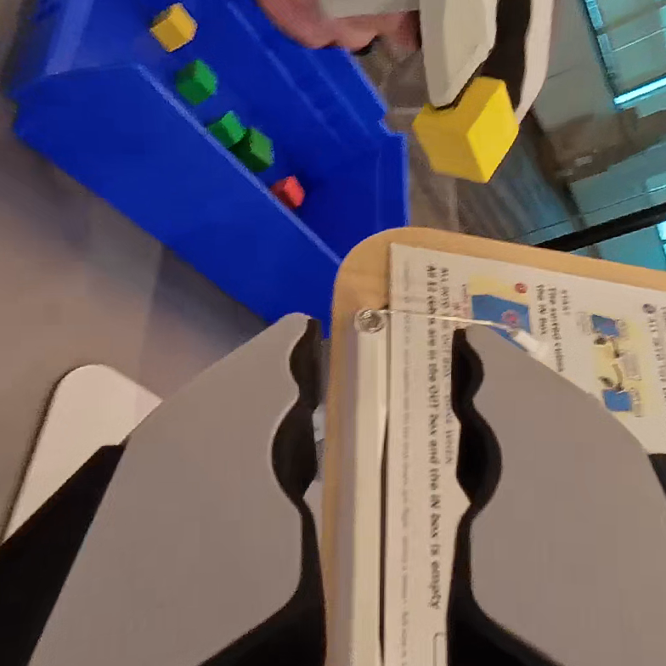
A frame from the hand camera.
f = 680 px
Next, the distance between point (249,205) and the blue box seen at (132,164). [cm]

Roughly 6.8 centimetres.

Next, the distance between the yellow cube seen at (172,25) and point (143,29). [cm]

Roughly 2.1 centimetres.

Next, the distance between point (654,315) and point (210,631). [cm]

Roughly 34.8 centimetres.

